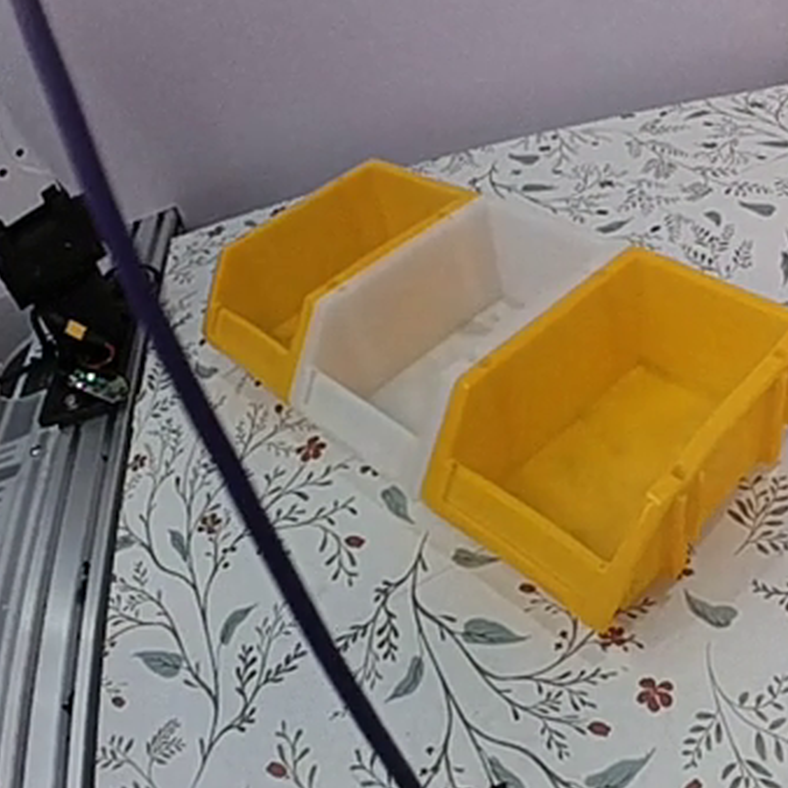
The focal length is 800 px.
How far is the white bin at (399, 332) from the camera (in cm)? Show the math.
Actual size: about 18.1 cm
Edge pixels: (336, 434), (524, 207)
Size in pixels = sqrt((524 - 336)^2 + (434 - 207)^2) = 295 px
Distance = focal length * actual size / size in pixels = 800 * 18.1 / 295 = 49.1 cm
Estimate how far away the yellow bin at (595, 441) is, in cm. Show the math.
Actual size: about 12.9 cm
Edge pixels: (523, 331), (723, 499)
Size in pixels = sqrt((723 - 523)^2 + (499 - 331)^2) = 261 px
Distance = focal length * actual size / size in pixels = 800 * 12.9 / 261 = 39.5 cm
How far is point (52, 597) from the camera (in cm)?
43.0
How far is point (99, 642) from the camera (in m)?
0.403
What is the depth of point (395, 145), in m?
0.784
